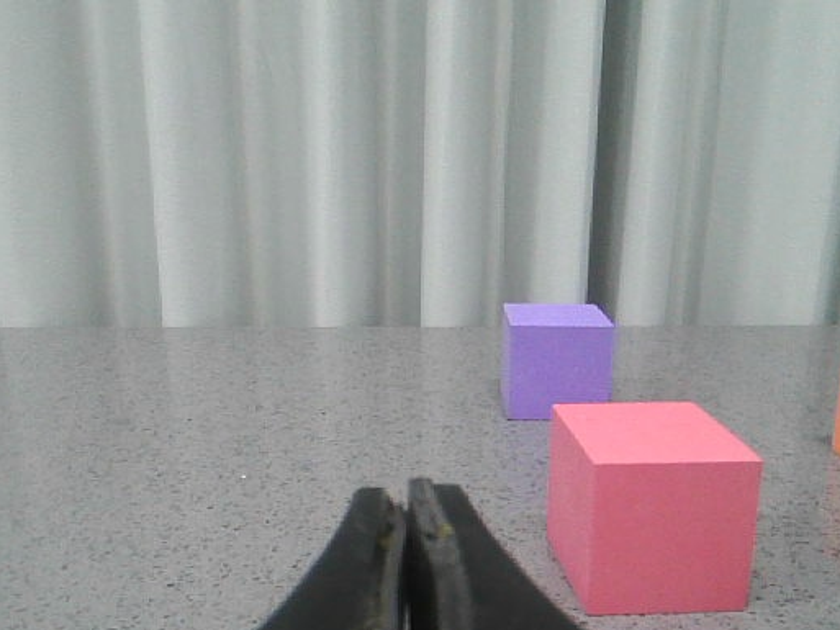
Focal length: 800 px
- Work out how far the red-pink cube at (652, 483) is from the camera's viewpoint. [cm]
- 28.4 centimeters
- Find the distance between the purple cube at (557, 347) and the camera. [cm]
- 47.6 centimeters
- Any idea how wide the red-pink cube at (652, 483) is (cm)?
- 8.2 centimeters
